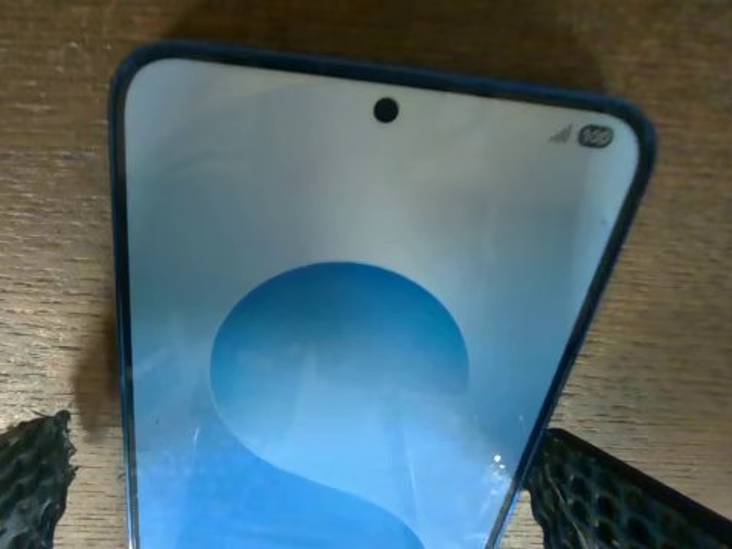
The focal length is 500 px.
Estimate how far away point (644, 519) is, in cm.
6.9
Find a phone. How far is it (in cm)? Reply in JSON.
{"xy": [372, 212], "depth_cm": 7.4}
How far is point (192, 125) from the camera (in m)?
0.07
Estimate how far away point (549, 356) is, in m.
0.08
